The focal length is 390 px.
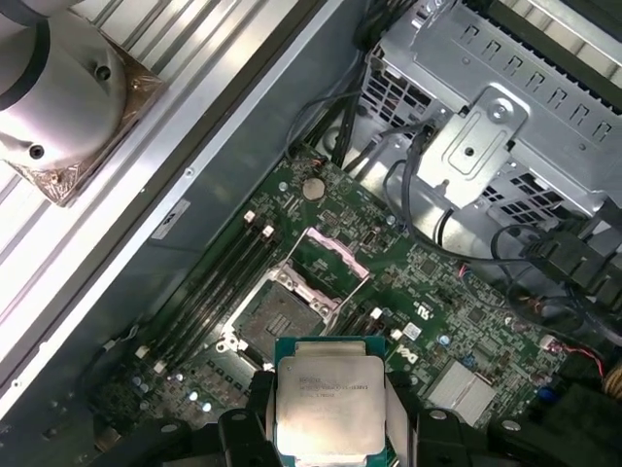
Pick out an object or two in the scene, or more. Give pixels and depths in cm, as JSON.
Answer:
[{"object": "cover", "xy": [337, 250], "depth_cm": 34.2}, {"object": "cpu", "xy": [329, 405], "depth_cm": 15.2}]

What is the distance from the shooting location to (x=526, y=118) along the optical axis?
0.266 m

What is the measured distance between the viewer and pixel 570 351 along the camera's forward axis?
33.2cm

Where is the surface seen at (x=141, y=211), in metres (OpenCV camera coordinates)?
(-0.086, -0.013, 0.197)

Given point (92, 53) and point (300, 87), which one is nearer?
point (300, 87)

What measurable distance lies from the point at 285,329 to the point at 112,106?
25.7 centimetres

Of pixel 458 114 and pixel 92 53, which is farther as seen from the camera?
pixel 92 53

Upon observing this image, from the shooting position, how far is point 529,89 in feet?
0.877

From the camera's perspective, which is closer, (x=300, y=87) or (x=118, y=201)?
(x=300, y=87)

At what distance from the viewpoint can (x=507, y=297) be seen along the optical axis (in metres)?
0.326

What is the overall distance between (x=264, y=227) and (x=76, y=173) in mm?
194

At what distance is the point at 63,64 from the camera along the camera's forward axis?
0.305 metres

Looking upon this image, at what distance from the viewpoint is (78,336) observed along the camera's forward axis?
0.243 metres

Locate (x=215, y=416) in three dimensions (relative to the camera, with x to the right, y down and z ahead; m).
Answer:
(-0.081, 0.155, 0.332)

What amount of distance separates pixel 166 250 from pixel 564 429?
31.7 cm

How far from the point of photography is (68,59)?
0.311 meters

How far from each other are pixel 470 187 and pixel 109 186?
1.072ft

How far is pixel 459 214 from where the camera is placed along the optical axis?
357 millimetres
